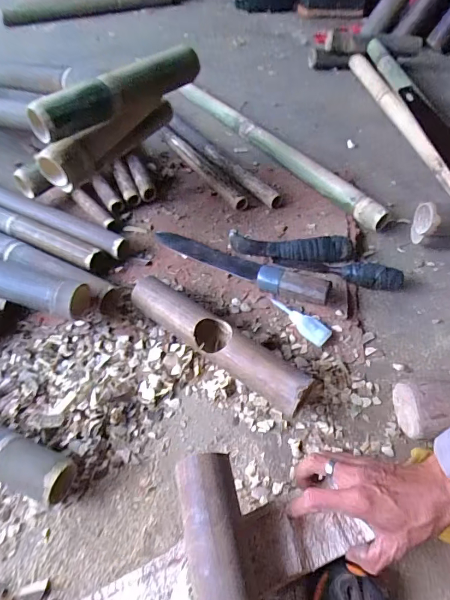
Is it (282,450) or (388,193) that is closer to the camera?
(282,450)

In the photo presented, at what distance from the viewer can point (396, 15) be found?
1.052 meters

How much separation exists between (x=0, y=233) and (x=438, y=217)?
2.248 feet

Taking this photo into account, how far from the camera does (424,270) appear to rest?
2.120ft

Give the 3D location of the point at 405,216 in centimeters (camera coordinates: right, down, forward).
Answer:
(34.0, -15.8, 73.3)

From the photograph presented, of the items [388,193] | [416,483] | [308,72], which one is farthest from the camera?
[308,72]

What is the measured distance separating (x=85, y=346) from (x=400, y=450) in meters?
0.428

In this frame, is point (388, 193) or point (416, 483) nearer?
point (416, 483)

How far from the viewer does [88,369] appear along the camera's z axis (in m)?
0.516

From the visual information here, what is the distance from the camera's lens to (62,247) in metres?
0.617

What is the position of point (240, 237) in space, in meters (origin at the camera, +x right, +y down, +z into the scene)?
(0.026, -0.108, 0.680)

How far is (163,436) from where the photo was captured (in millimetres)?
472

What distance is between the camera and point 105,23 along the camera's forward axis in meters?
1.512

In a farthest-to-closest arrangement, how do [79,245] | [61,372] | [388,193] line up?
[388,193]
[79,245]
[61,372]

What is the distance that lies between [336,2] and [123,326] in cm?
153.4

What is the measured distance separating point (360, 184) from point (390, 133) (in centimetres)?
21.4

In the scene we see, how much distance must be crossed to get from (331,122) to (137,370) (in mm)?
761

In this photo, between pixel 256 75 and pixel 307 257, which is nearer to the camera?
pixel 307 257

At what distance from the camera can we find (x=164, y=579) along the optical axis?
348 millimetres

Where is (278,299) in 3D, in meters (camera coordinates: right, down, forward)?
(0.081, -0.001, 0.590)

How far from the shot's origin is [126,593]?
13.60 inches

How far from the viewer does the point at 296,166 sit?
807 millimetres

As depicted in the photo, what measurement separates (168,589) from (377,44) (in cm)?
126.3
